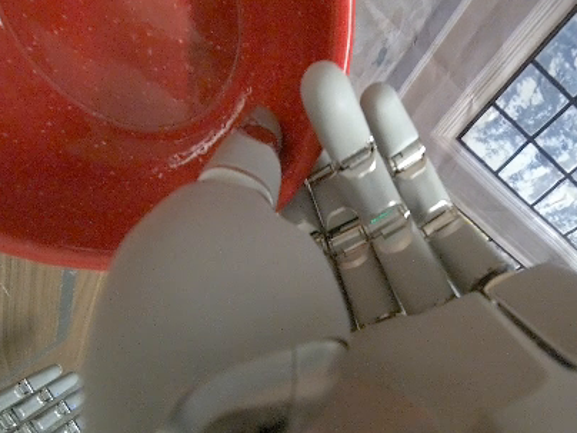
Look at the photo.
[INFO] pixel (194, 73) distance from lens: 18.0cm
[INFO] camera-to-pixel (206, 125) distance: 18.6cm
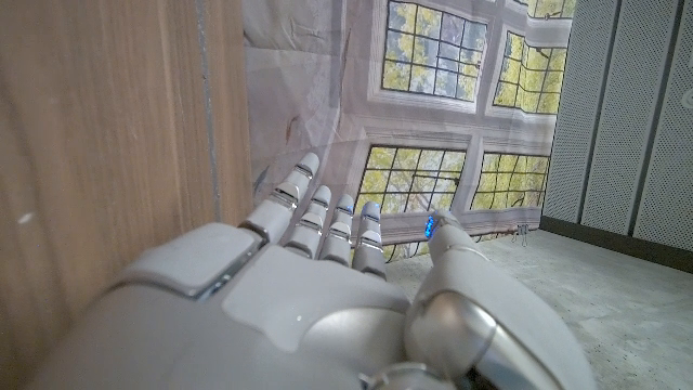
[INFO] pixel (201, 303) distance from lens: 5.4cm
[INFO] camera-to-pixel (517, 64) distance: 61.4cm
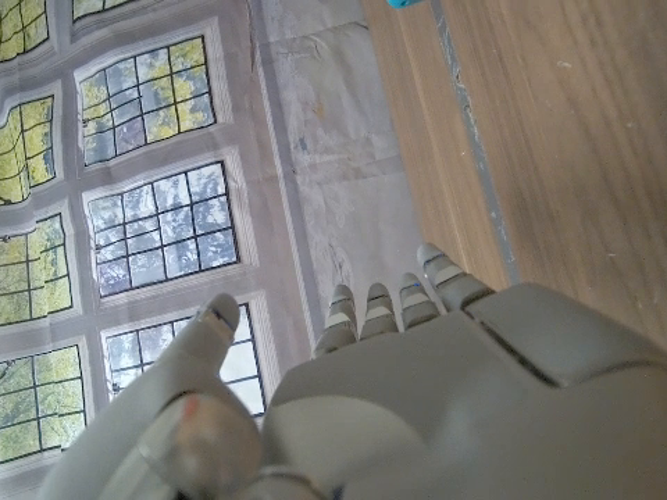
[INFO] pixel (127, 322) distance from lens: 52.1cm
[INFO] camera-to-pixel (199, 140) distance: 53.8cm
